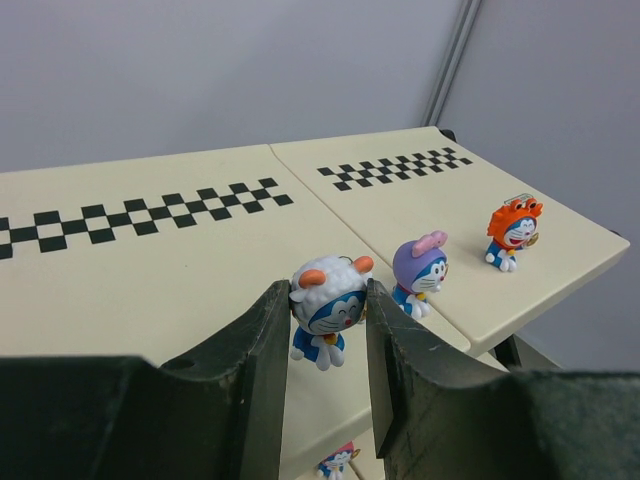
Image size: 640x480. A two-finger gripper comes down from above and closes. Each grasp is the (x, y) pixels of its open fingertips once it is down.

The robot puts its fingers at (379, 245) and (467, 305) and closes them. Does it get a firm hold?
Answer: Yes

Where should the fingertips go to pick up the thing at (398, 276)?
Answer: [[369, 270], [456, 293]]

